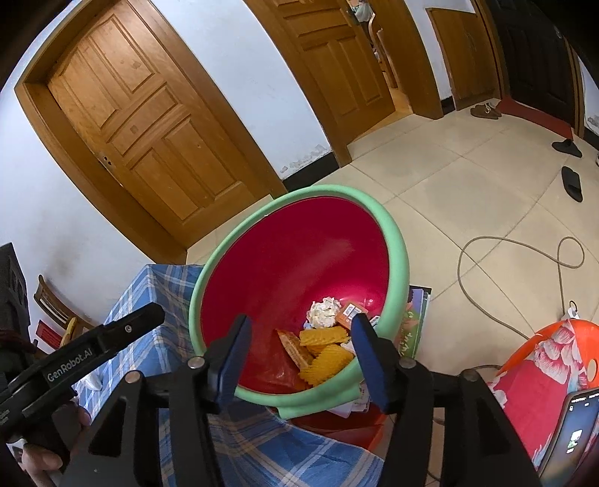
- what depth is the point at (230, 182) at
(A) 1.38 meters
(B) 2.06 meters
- (A)
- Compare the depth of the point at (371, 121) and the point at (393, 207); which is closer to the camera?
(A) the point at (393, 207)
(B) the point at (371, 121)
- (A)
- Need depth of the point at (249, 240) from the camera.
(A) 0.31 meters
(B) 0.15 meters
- (A)
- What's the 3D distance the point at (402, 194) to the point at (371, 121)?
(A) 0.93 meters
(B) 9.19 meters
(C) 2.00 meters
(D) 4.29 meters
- (A)
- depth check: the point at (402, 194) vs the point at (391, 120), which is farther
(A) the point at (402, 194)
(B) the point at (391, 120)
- (B)
